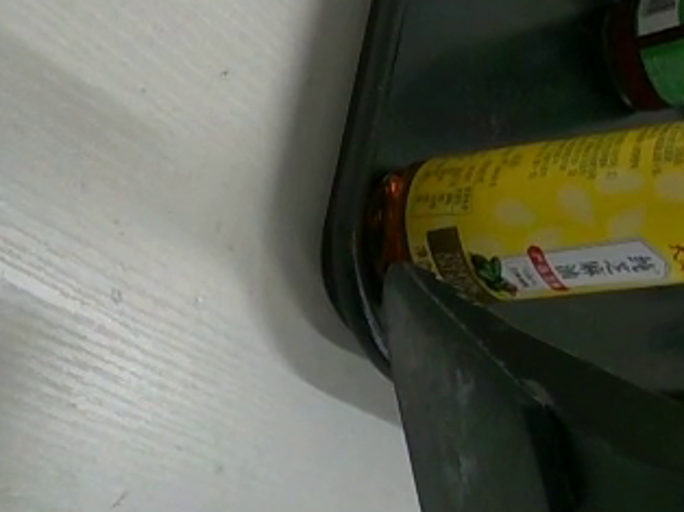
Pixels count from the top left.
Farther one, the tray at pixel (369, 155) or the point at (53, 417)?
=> The tray at pixel (369, 155).
